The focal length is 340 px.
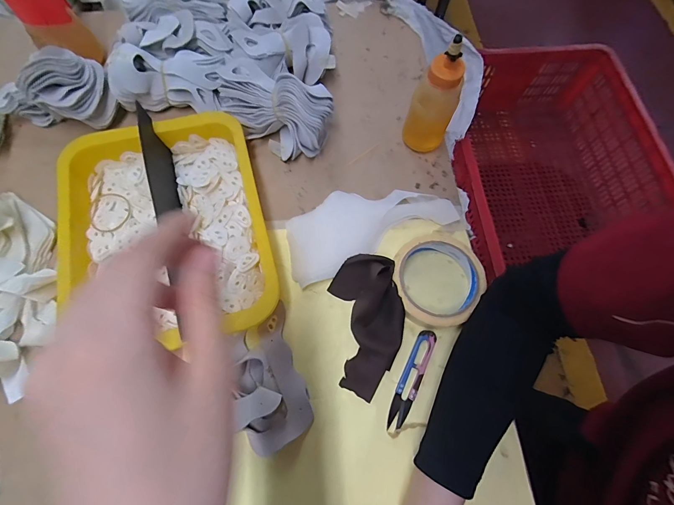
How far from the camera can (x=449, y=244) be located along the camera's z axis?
0.364 meters

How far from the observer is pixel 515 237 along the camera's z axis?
0.807m

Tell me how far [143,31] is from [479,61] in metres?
0.539

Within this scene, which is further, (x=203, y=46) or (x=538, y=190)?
(x=538, y=190)

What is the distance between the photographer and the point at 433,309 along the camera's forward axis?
0.362 m

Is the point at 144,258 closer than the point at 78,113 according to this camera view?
Yes

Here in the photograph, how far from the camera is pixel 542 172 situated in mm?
878

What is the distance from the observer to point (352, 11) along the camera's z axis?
512 mm

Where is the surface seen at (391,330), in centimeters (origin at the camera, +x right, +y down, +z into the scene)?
(5.5, 7.9, 34.0)

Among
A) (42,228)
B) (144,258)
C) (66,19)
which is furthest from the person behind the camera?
(66,19)

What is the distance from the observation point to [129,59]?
377 mm

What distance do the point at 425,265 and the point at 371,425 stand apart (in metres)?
0.174

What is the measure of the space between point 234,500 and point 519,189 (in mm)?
879

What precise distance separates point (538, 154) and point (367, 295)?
81.6cm

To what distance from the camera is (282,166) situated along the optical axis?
0.414 metres

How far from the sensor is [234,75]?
37.8 cm

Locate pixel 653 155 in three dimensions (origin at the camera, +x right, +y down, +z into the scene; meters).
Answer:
(0.656, -0.201, 0.697)

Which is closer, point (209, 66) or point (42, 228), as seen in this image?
point (42, 228)

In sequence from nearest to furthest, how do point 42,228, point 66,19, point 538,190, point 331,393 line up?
point 331,393
point 42,228
point 66,19
point 538,190

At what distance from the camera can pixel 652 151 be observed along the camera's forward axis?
0.700 meters

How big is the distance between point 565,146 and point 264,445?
39.83 inches

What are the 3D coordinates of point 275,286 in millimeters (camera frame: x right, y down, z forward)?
(-60, 33, 328)

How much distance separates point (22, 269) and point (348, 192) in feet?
1.144
